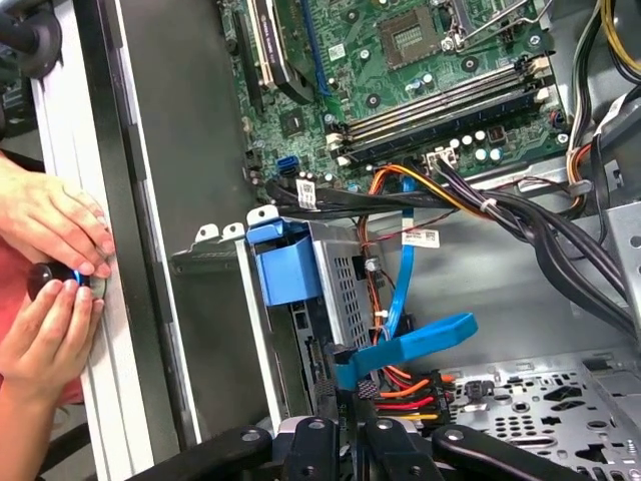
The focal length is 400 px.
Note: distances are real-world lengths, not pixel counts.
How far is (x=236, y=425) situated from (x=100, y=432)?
306 mm

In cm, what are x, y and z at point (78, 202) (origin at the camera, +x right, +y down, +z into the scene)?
(-27.1, -4.9, 44.4)

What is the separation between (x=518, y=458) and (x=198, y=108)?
28.9 cm

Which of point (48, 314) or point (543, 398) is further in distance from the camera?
point (48, 314)

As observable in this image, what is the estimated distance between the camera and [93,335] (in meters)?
0.452

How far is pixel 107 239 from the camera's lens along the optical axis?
1.456ft

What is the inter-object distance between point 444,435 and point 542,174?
237 millimetres

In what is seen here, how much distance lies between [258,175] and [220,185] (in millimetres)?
60

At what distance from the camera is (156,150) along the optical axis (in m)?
0.227

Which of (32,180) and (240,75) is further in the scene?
(32,180)

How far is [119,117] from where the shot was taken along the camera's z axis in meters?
0.210

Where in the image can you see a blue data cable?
(422,340)

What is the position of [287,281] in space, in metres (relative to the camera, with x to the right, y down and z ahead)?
(-0.015, 0.017, 0.191)

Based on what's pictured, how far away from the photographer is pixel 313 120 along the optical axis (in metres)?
0.338

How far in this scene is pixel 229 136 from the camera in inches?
13.24

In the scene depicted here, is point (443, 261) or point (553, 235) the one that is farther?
point (443, 261)

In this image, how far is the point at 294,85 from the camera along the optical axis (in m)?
0.285

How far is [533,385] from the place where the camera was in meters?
0.267
